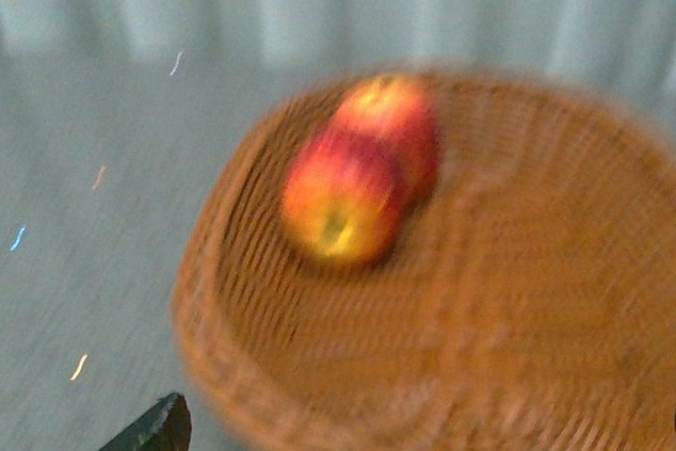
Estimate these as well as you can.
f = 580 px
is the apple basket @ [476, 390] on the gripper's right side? Yes
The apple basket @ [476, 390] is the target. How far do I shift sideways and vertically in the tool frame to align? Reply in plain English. The gripper should go 3.7 cm right and 9.7 cm down.
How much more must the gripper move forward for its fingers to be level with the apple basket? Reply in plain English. 11.5 cm or so.
